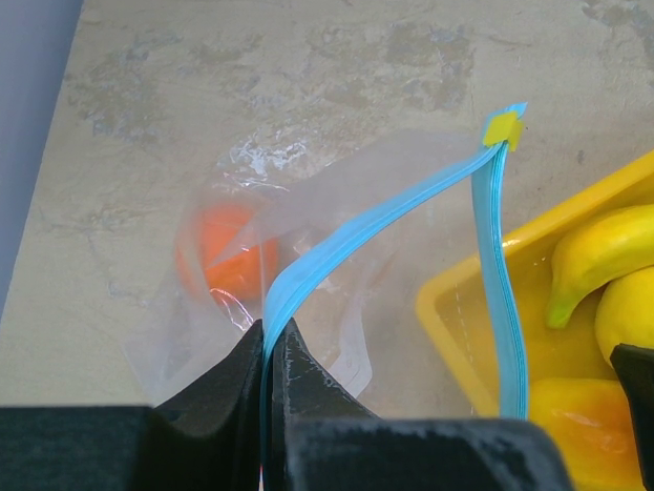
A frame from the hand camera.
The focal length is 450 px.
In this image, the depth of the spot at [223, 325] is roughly 35.8 centimeters.
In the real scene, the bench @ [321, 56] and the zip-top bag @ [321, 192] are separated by 12.8 centimeters, point to point.
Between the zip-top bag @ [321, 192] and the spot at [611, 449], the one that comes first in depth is the spot at [611, 449].
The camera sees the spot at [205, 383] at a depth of 8.7 centimeters.
